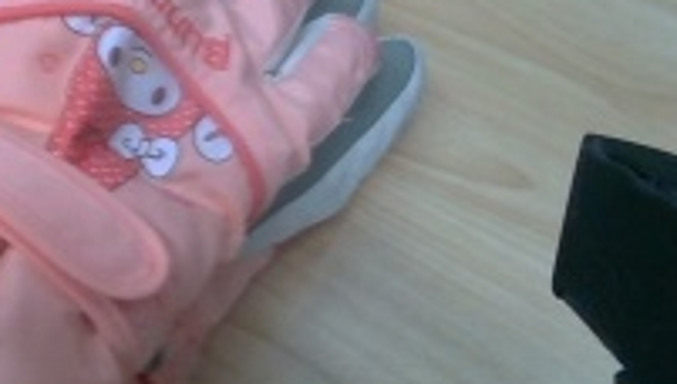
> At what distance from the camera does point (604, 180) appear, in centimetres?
8.7 centimetres
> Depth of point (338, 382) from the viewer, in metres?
0.218 metres
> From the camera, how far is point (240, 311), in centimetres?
22.4 centimetres
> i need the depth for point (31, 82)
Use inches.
6.0 inches
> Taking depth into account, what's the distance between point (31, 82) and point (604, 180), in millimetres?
119 millimetres
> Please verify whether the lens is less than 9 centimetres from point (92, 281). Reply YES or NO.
NO
